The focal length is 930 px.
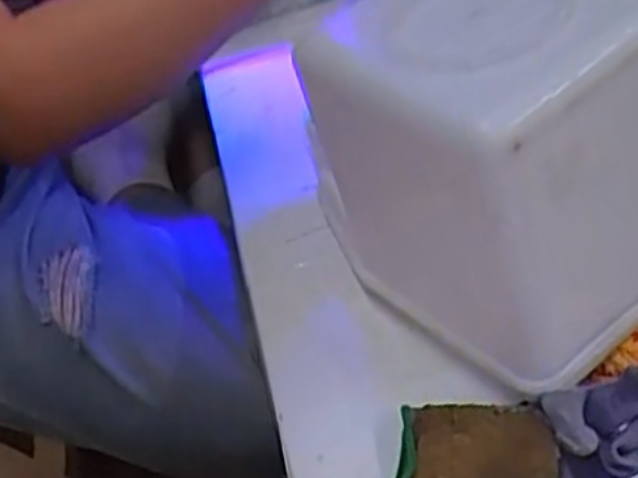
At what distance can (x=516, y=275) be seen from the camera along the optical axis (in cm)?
42.4

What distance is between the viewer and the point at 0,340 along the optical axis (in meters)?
0.723

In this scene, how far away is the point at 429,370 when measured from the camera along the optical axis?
491mm

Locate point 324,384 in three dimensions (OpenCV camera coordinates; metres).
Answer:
(0.003, 0.082, 0.524)

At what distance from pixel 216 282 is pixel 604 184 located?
39.0cm

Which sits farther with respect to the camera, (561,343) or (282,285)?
(282,285)

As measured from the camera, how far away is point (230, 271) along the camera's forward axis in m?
0.740

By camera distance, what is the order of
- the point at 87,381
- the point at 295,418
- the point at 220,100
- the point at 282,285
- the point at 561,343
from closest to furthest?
the point at 561,343 → the point at 295,418 → the point at 282,285 → the point at 87,381 → the point at 220,100

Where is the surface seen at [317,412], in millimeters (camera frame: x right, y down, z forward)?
(-1, 96, 510)

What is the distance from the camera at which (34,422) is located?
2.348ft

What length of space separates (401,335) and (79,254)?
315 millimetres

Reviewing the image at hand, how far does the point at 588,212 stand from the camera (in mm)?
410

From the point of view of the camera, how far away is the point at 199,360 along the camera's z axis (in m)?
0.650

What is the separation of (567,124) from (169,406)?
406 mm

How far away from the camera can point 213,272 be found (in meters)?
0.741

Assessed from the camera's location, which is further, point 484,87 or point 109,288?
point 109,288

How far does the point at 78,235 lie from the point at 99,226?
23mm

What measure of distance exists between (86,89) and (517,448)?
413 mm

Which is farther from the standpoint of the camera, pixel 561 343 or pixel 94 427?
pixel 94 427

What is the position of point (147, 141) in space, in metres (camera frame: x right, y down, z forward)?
(-0.176, -0.101, 0.990)

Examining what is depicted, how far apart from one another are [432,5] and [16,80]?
1.024 ft

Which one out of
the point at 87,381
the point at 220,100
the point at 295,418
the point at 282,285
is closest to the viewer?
the point at 295,418

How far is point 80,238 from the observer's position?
74.5 cm
